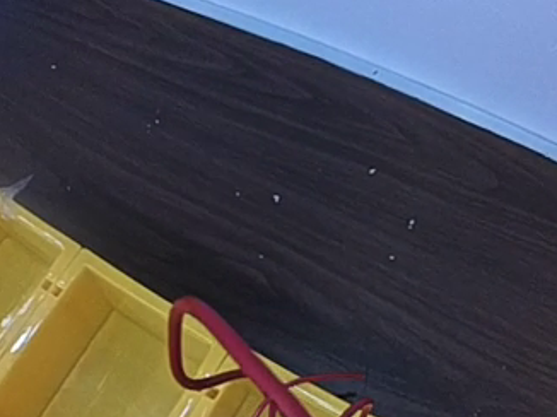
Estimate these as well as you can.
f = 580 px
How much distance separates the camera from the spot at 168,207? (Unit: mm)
About 474 mm.

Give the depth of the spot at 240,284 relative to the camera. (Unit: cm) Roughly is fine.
About 44 cm.

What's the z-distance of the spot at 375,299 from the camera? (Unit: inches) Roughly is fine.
About 17 in.

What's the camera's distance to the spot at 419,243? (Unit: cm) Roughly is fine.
About 46 cm.

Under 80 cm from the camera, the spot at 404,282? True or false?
True.

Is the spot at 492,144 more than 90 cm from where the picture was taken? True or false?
False.

